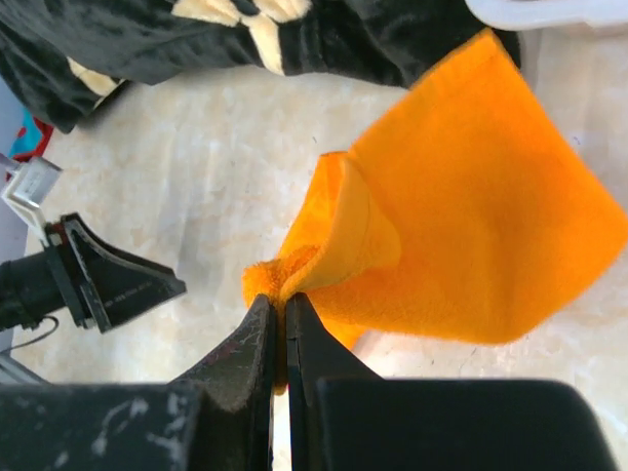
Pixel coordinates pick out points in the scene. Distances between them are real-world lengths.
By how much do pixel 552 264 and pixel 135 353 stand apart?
0.471 meters

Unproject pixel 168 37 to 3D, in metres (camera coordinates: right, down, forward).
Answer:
(-0.129, -0.175, 0.388)

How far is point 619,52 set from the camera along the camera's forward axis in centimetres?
28.7

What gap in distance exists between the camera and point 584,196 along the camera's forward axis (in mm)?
256

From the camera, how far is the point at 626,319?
0.273 meters

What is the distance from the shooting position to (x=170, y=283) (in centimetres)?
41.9

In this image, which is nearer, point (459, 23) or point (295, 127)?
point (459, 23)

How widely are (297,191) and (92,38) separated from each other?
0.255 metres

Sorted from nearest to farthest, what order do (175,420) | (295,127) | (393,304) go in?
(175,420) < (393,304) < (295,127)

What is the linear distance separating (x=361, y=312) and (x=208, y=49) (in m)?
0.307

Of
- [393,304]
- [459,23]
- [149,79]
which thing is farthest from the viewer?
[149,79]

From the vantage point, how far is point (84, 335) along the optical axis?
1.997ft

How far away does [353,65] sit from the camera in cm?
33.2

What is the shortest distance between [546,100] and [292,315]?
0.278m

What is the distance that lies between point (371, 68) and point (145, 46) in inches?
8.88

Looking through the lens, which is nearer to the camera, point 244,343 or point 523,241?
point 244,343

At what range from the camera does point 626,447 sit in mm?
267

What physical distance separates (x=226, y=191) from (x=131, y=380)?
0.268m

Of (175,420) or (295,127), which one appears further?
(295,127)

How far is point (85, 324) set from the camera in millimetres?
377

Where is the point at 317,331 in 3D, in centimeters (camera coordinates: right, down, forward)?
(0.1, 2.2, 10.3)

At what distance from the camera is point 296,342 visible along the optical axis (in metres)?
0.097

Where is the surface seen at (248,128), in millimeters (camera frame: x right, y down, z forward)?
(-69, -112, 464)
